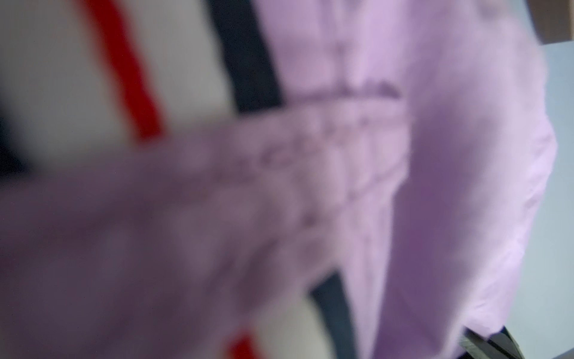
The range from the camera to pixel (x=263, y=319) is 6.8 centimetres.
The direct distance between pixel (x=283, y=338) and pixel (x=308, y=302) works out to 1.3 centimetres.
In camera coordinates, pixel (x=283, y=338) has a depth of 6.7 centimetres.
